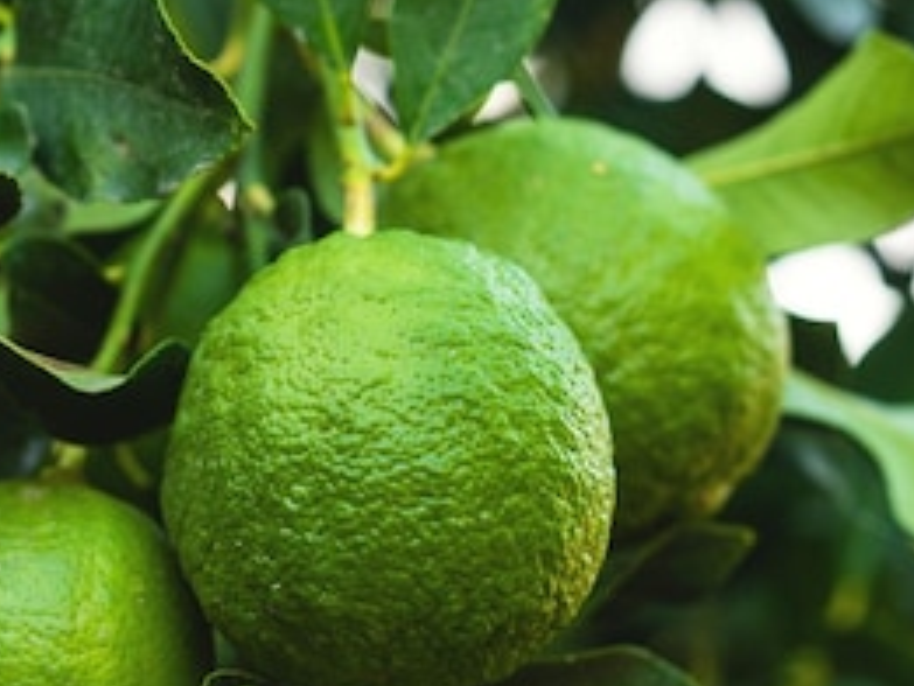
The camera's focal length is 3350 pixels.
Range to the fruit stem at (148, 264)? Roughly 0.460 m
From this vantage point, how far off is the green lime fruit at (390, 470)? Roughly 0.409 m
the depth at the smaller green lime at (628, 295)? Roughly 0.448 m
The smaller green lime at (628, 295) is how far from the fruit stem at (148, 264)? Roughly 0.066 m
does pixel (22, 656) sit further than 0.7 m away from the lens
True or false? False
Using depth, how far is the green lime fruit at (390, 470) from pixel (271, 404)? Roughly 0.017 m
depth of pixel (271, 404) Roughly 0.415 m
